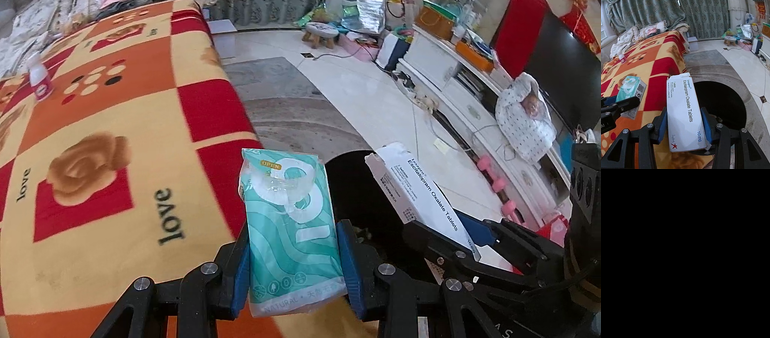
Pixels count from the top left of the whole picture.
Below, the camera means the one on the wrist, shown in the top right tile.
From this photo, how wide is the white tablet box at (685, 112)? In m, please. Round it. 0.04 metres
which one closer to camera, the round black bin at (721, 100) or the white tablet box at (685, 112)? the white tablet box
